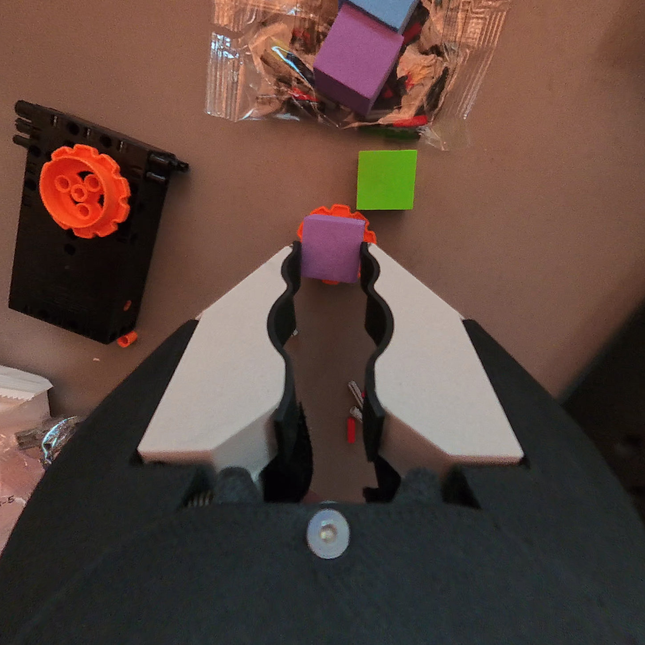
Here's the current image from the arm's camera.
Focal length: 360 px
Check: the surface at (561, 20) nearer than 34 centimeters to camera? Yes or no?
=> Yes
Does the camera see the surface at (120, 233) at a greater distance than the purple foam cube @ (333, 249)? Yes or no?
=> Yes
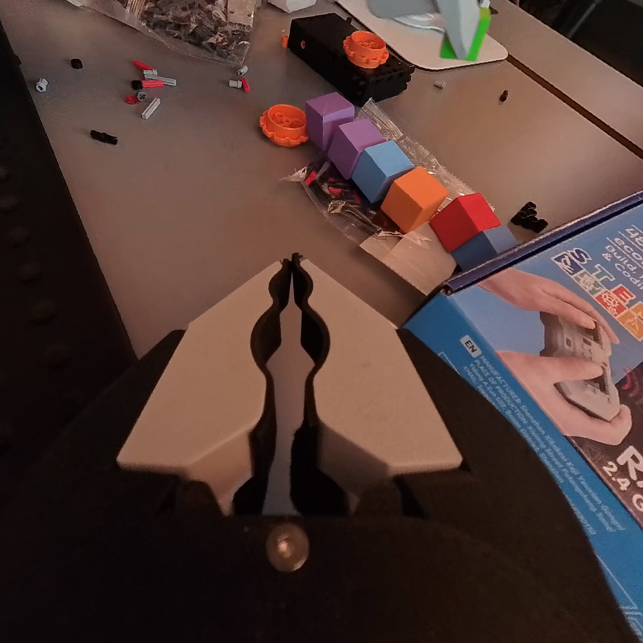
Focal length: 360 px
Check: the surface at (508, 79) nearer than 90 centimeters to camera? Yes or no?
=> Yes
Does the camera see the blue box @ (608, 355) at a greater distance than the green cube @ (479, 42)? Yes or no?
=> No
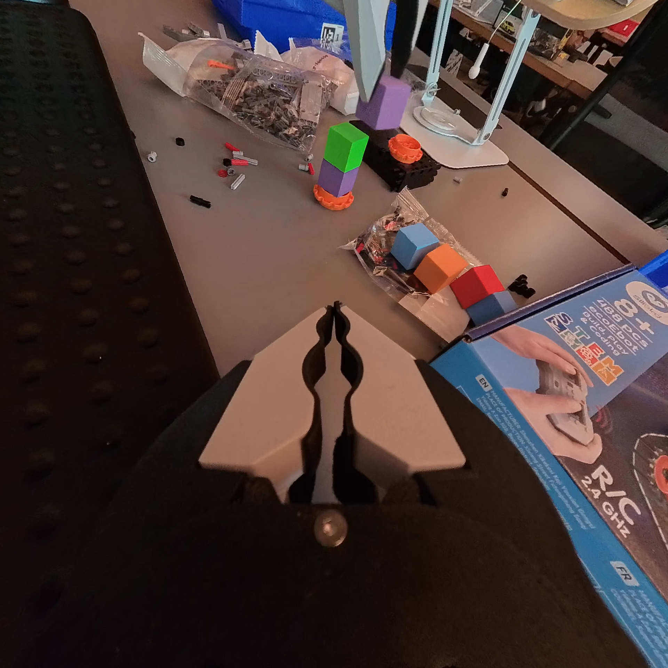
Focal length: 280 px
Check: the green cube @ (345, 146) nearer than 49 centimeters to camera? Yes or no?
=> Yes
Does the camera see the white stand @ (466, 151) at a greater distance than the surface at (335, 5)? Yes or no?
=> Yes
